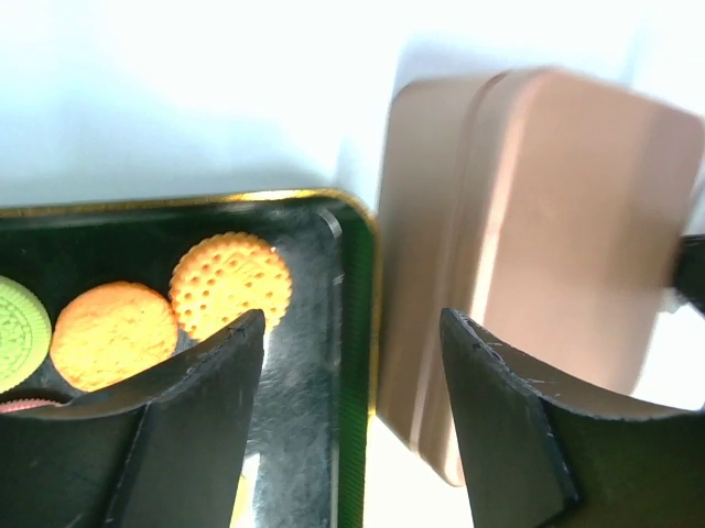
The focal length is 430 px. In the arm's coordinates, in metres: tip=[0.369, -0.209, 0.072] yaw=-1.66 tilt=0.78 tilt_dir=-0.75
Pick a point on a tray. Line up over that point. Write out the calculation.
Tray: pixel (314, 404)
Spot straight below the gripper: (293, 279)
Error right in the image ≈ 0.013 m
Error up in the image ≈ -0.075 m
Image right, in the arm's axes = (cos(yaw), sin(yaw)) = (cos(-1.66), sin(-1.66)) = (-0.089, -0.996)
Image up, in the arm's axes = (-sin(yaw), cos(yaw)) = (0.996, -0.089)
Move = error right × image right + error up × image up = 0.013 × (-0.089, -0.996) + (-0.075) × (0.996, -0.089) = (-0.076, -0.006) m
New position = tip + move = (0.369, -0.209) + (-0.076, -0.006) = (0.293, -0.215) m
Distance to move = √((-0.076)² + (-0.006)²) = 0.076 m
Lined up already (within 0.02 m)? 0.076 ≥ 0.02, so no
